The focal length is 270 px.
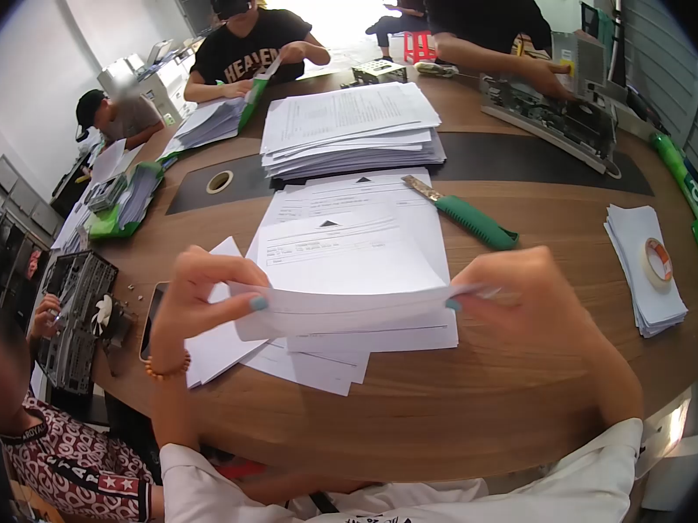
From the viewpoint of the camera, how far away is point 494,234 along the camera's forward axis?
32.6 cm

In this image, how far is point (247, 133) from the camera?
0.625m

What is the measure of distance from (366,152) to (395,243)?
0.186m

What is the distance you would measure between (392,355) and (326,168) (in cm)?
32.7

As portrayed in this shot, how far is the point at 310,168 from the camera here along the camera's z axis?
1.505ft

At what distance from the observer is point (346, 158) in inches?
17.57

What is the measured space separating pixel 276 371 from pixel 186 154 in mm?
677

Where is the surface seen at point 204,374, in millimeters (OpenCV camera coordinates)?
(-201, 158, 314)

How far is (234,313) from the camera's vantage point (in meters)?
0.166

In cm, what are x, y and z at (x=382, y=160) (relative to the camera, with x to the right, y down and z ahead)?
(5.9, -17.3, 43.8)

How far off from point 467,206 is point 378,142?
0.622ft

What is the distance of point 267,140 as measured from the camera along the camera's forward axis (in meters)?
0.484

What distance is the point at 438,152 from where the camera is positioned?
0.440 m

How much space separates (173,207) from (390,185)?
28.43 inches

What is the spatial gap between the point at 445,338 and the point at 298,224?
0.260m

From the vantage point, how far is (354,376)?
29.3 centimetres

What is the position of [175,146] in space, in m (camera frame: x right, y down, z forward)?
(-0.577, -0.389, 0.703)

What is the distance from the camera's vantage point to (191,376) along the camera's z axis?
0.313 meters
